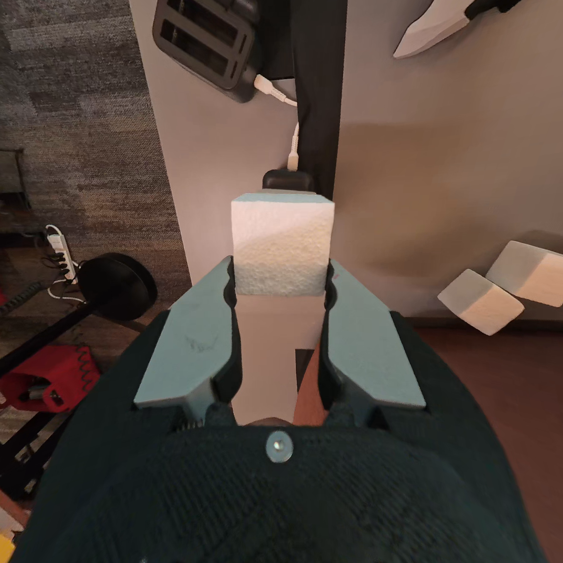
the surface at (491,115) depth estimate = 22.6 cm
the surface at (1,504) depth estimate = 95.5 cm
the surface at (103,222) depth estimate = 114.6 cm
